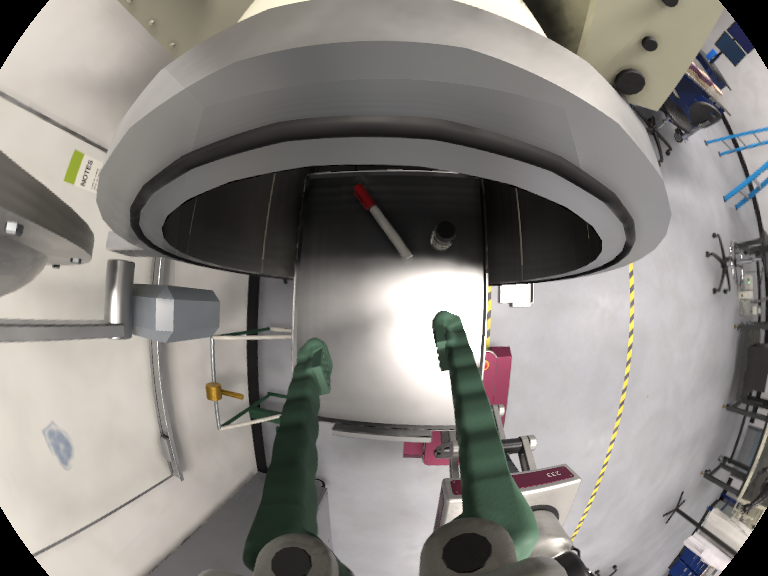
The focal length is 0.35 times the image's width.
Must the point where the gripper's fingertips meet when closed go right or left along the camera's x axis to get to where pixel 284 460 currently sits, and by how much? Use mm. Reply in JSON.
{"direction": "left", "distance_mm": 30}

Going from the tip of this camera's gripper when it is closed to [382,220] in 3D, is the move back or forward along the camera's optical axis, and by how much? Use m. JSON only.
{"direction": "forward", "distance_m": 0.188}

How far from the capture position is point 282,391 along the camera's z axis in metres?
1.487

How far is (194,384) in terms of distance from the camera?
3.074 feet

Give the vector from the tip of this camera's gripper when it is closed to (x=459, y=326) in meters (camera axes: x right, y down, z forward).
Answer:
(0.045, -0.014, -0.022)

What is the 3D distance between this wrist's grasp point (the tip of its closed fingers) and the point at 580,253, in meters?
0.192

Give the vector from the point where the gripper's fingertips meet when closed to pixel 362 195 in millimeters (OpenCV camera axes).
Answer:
(-29, -168, 193)

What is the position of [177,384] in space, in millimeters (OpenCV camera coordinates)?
(-866, 405, 830)

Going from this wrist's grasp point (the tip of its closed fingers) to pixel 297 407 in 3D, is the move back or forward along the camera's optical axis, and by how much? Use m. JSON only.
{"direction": "back", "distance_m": 0.072}

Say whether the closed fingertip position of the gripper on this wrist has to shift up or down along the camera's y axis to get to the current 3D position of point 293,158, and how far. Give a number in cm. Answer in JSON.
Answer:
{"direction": "up", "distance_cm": 7.1}

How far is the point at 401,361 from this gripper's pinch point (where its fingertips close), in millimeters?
197

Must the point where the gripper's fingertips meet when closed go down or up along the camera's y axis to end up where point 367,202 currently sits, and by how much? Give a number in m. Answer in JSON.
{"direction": "up", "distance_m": 0.156}

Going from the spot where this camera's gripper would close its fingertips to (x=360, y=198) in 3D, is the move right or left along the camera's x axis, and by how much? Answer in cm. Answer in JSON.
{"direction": "left", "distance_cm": 3.2}

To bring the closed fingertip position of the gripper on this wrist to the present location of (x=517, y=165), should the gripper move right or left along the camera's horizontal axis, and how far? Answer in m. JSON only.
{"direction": "right", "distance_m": 0.038}

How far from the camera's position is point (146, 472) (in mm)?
530

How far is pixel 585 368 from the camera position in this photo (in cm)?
131.7

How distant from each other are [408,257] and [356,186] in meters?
0.129

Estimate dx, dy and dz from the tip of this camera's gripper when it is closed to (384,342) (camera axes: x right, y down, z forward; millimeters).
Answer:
(3, 38, 189)
